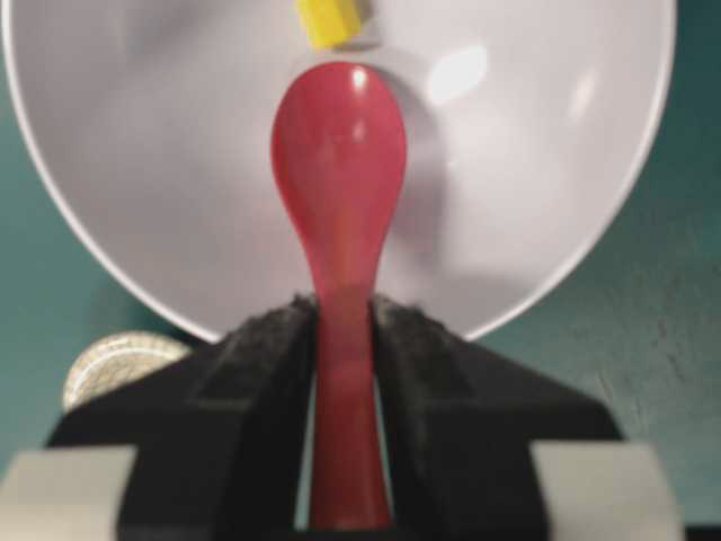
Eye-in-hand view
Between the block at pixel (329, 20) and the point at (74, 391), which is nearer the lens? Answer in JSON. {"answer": "block at pixel (329, 20)"}
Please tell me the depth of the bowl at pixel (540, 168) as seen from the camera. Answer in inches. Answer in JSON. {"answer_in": 7.4}
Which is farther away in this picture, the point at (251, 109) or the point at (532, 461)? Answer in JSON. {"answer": "point at (251, 109)"}
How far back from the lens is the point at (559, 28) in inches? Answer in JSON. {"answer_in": 7.1}
